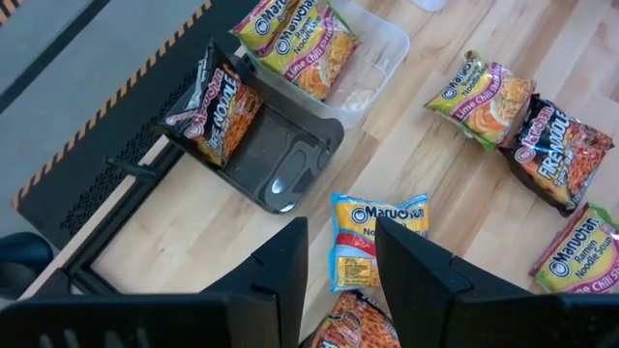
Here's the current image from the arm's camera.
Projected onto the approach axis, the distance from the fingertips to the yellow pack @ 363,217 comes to 0.249 m.
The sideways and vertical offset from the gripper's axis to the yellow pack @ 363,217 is 0.052 m to the right and 0.124 m down.
